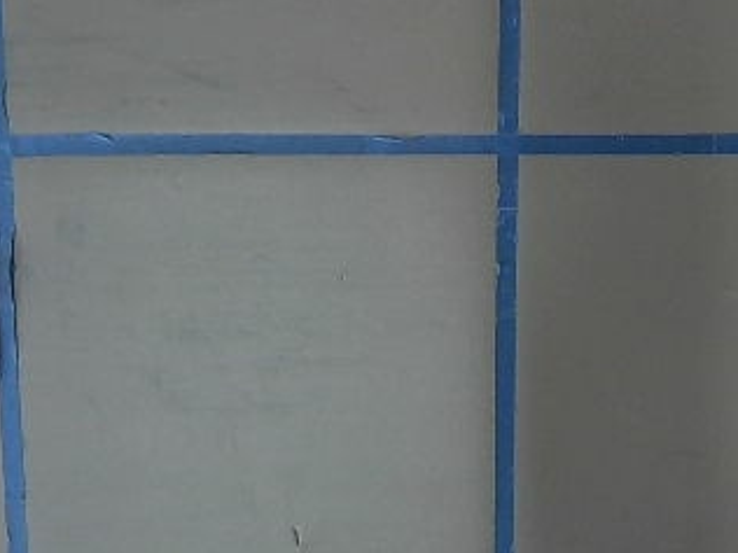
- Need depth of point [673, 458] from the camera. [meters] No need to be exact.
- Seen from the camera, point [673, 458] lies at a depth of 0.53 m.
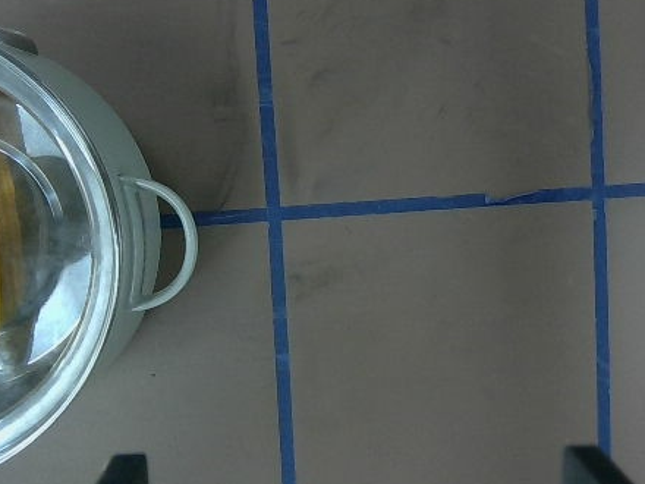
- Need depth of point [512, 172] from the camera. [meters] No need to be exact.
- Seen from the camera, point [512, 172] lies at a depth of 0.49 m.
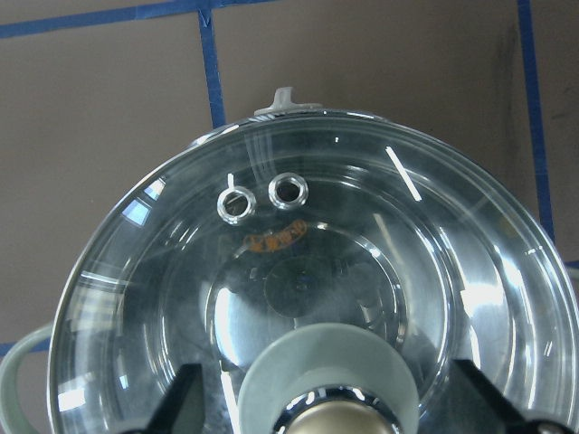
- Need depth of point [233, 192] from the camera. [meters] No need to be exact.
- Seen from the camera, point [233, 192] lies at a depth of 0.21 m.
